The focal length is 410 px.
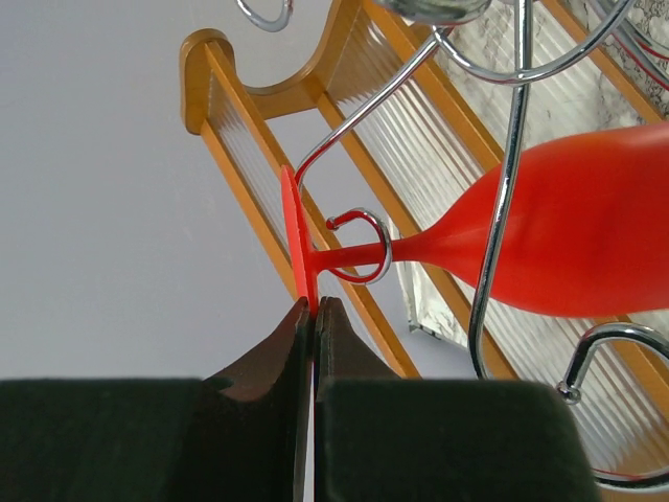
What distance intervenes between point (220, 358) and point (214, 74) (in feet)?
1.269

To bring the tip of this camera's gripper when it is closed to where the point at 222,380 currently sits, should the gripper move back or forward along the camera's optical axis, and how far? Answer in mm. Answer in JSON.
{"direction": "back", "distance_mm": 74}

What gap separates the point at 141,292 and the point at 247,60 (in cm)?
31.1

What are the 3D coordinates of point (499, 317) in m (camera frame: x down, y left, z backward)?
(0.083, -0.218, -0.555)

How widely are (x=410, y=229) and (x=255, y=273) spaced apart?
0.851ft

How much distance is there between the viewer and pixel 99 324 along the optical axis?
0.475m

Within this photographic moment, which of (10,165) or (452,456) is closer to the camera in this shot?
(452,456)

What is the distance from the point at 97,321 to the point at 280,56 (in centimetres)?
39.3

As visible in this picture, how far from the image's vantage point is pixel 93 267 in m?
0.457

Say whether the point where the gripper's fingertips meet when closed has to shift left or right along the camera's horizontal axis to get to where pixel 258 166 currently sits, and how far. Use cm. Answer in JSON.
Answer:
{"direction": "left", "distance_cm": 5.7}

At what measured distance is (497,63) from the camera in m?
0.432

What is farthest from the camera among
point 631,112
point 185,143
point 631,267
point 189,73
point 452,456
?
point 185,143

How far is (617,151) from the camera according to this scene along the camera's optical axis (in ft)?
0.471

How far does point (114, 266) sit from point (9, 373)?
0.152 m

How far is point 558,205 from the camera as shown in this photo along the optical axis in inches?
5.49

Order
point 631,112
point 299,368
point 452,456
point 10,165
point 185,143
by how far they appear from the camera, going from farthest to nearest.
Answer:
point 185,143
point 10,165
point 631,112
point 299,368
point 452,456

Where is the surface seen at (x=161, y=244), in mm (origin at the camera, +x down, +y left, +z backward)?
(-15, 214, -495)

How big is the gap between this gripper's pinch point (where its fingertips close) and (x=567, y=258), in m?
0.088

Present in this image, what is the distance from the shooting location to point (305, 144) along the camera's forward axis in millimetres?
573

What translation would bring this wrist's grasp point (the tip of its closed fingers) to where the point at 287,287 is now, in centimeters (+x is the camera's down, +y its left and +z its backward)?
(0.7, 3.5, -19.8)

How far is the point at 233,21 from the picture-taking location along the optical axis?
47.9 centimetres

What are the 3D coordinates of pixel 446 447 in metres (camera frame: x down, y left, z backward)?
(0.014, -0.008, -0.031)

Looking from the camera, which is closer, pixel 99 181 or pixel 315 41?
pixel 99 181

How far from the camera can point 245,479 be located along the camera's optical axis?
0.161 feet

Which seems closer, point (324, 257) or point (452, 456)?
point (452, 456)

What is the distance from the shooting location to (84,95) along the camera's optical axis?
1.363 ft

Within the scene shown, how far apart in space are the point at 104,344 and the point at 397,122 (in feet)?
1.477
